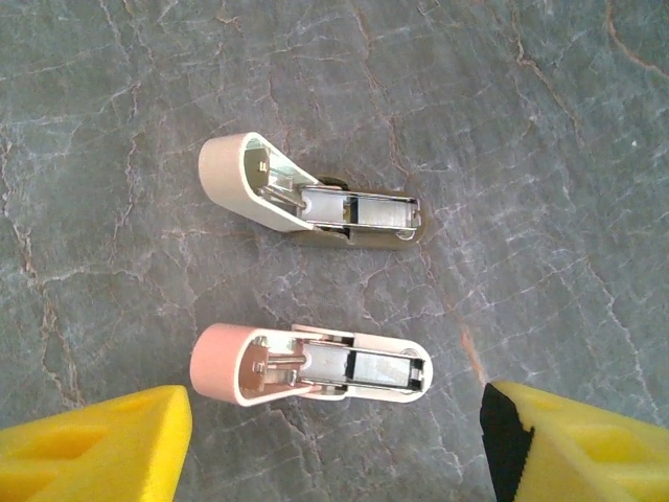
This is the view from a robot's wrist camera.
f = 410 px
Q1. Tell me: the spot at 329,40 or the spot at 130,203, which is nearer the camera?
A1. The spot at 130,203.

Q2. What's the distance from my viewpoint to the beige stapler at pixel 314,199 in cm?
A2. 17.3 cm.

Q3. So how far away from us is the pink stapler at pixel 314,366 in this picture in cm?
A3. 16.3 cm.

